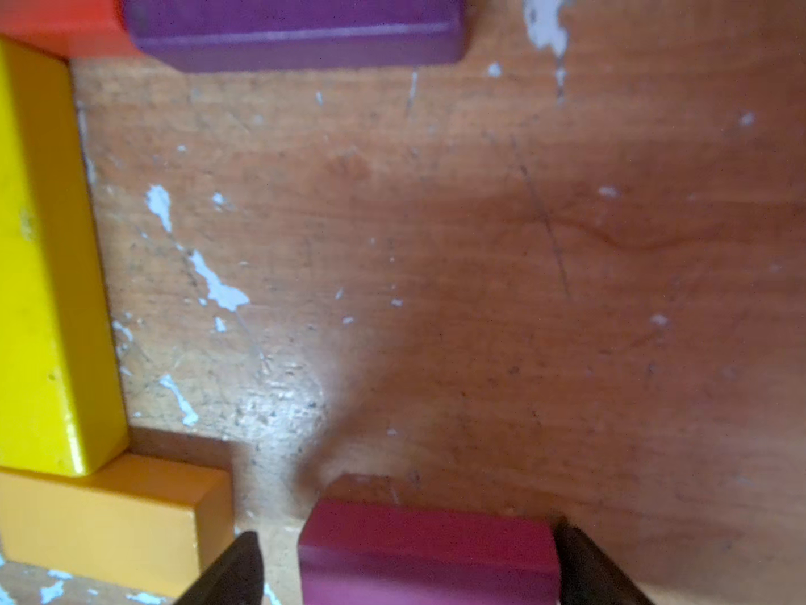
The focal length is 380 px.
Compute the lateral displacement of the pink block at (425, 580) from the center of the fingertips. Give it in inches.
=> Right 0.1 inches.
